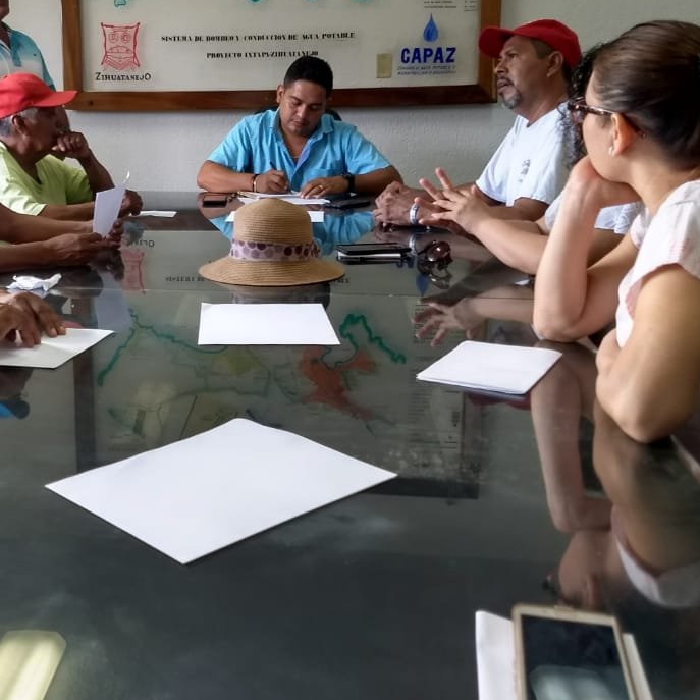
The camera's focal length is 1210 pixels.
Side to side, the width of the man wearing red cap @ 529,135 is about forty-one centimetres.
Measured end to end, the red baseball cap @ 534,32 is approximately twenty-nine centimetres.
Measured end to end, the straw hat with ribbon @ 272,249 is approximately thirty-one centimetres.
